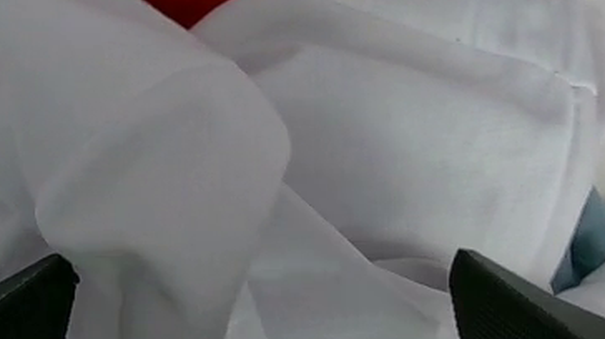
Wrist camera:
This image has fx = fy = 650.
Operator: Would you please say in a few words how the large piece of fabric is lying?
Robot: Crumpled, with loose folds
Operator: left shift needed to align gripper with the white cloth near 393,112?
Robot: no
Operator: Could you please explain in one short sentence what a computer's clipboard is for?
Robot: It temporarily holds copied or cut data so that it can be pasted elsewhere.
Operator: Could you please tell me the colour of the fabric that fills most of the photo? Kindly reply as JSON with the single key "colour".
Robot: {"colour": "white"}
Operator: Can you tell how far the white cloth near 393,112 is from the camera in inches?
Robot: about 6.8 in
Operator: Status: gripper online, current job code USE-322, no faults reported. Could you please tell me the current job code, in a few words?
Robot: Job code USE-322
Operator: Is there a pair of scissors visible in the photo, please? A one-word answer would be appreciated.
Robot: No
